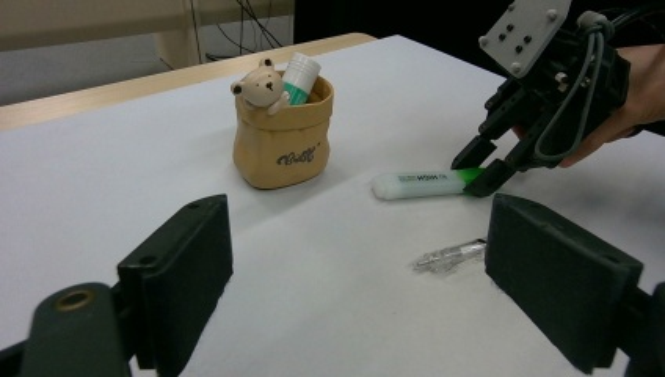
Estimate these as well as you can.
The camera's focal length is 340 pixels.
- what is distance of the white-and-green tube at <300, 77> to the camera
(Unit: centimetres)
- 27.0 centimetres or so.
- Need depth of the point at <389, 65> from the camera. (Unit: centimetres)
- Around 53.2 centimetres.
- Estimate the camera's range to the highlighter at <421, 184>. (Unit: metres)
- 0.293 metres.
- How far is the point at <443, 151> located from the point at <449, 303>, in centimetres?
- About 18.4 centimetres apart.
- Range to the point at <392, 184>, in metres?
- Roughly 0.291 metres.
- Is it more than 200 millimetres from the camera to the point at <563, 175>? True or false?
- True.
